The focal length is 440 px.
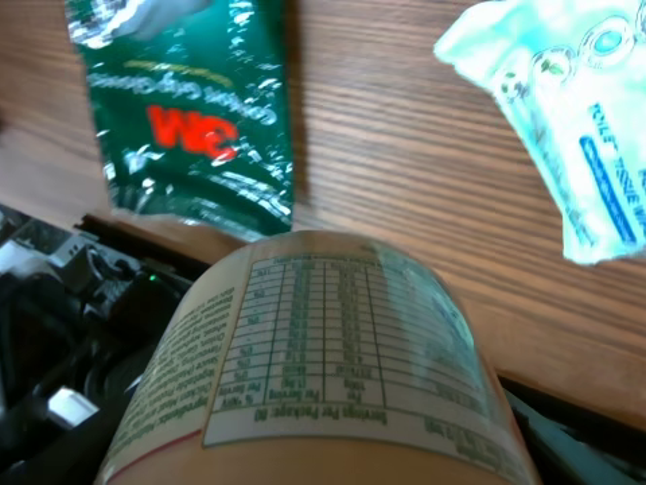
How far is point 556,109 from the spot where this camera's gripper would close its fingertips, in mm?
123

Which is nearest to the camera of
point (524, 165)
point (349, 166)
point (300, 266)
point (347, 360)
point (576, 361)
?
point (347, 360)

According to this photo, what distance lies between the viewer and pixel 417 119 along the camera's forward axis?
0.21 meters

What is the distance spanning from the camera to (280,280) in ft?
0.29

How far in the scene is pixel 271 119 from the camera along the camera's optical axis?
0.24 metres

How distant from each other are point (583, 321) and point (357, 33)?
20.7 cm

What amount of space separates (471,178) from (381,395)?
179mm

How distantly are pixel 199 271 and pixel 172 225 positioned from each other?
0.185 feet

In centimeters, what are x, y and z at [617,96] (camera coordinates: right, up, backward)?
(9.0, 4.4, -13.2)

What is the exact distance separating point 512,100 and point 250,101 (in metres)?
0.14

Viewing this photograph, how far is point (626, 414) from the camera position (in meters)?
0.30

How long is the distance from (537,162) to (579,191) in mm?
18

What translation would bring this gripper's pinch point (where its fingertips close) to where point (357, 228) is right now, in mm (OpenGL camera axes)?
(24, 44, -200)

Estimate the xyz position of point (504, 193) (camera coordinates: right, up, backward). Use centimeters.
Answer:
(9.2, 2.5, -22.2)

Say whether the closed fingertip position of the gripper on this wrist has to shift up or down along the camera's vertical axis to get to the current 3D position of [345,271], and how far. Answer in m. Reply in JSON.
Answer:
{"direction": "up", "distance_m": 0.029}

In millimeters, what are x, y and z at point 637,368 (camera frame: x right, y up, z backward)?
(190, -76, -264)

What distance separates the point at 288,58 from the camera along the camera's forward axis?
22.3cm

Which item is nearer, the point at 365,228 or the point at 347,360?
the point at 347,360

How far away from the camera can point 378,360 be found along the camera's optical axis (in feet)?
0.24

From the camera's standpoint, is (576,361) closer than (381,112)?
No

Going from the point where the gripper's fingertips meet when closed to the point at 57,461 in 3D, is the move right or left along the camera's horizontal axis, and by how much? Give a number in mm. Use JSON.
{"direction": "left", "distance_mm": 50}

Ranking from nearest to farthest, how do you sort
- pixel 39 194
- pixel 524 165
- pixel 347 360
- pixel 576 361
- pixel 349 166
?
pixel 347 360, pixel 524 165, pixel 349 166, pixel 576 361, pixel 39 194

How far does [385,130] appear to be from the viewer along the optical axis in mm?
227

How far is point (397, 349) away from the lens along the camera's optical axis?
0.08m

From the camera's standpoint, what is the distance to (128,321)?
425 millimetres

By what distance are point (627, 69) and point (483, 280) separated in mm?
165

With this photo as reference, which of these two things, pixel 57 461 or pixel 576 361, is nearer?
pixel 57 461
